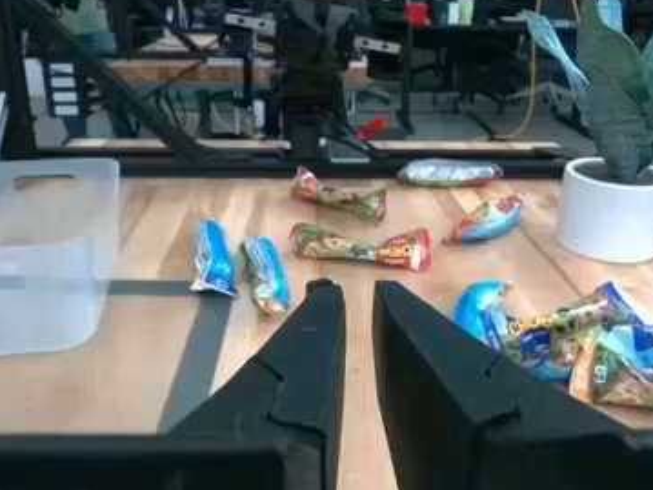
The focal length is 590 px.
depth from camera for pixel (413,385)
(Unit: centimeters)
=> 8.1
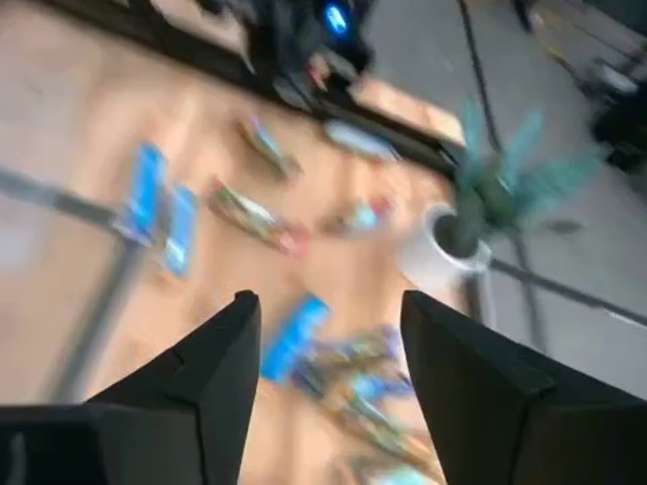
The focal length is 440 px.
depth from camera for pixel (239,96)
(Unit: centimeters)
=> 64.1
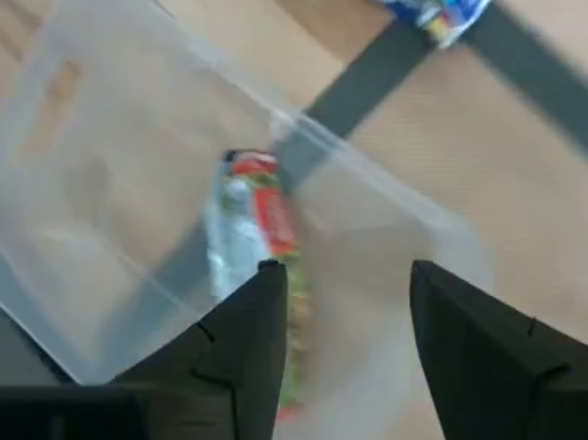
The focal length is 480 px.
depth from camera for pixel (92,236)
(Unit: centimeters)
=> 28.5
